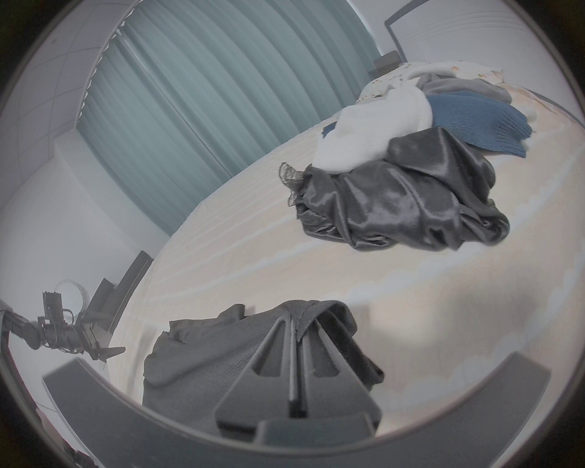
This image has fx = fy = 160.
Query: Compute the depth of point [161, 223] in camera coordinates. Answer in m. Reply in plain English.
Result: Point [161, 223] is at a depth of 1.963 m.
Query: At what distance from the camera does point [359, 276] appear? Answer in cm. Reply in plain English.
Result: The camera sees point [359, 276] at a depth of 12.3 cm.
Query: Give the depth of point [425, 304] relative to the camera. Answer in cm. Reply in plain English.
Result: The distance between the lens and point [425, 304] is 8.0 cm.
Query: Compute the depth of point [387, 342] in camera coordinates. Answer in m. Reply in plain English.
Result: Seen from the camera, point [387, 342] lies at a depth of 0.079 m.
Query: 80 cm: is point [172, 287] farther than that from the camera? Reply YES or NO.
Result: NO
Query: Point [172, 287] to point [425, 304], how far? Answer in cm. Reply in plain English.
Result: Point [172, 287] and point [425, 304] are 49.9 cm apart.
